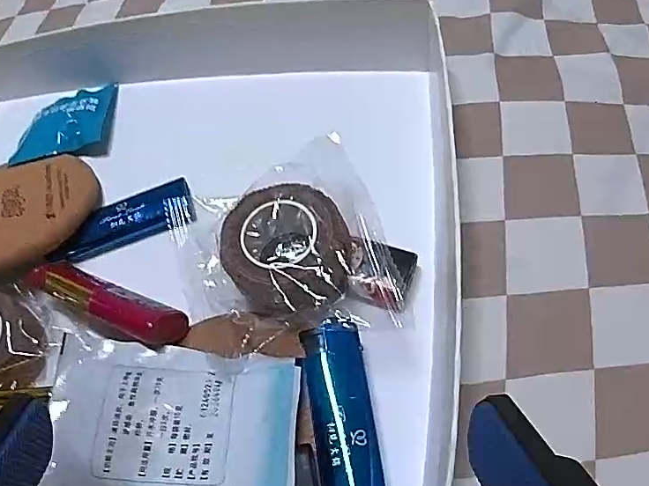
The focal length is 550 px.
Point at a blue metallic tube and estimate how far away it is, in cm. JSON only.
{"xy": [333, 366], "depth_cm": 19.4}
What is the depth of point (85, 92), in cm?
33.4
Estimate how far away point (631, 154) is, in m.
0.23
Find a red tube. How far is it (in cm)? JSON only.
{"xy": [132, 314], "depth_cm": 21.3}
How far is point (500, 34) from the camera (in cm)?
29.2
